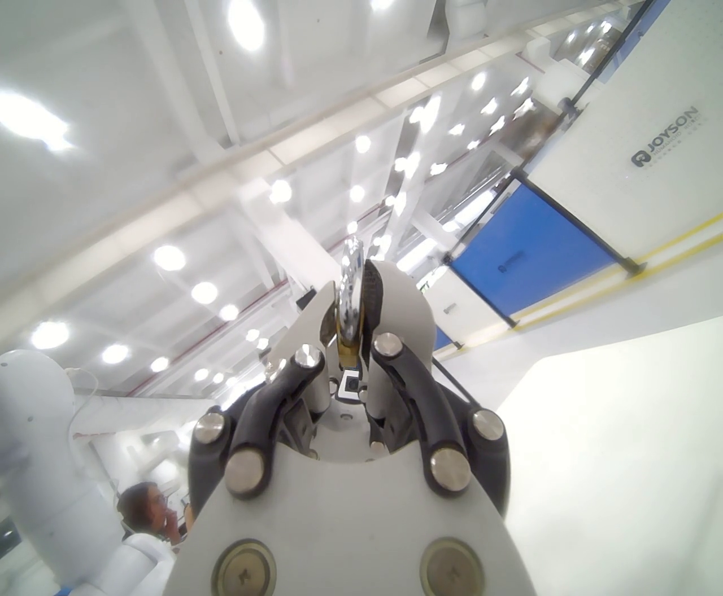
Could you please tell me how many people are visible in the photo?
There is one person visible, at the lower left.
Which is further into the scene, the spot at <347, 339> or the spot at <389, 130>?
The spot at <389, 130>
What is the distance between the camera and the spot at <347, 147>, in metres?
4.32 m
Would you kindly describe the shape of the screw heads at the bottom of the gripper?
The screw heads are round.
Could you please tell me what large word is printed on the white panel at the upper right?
The large word printed on that panel is "JOYSON".
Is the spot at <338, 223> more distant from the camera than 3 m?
Yes
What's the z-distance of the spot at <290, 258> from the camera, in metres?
3.34 m
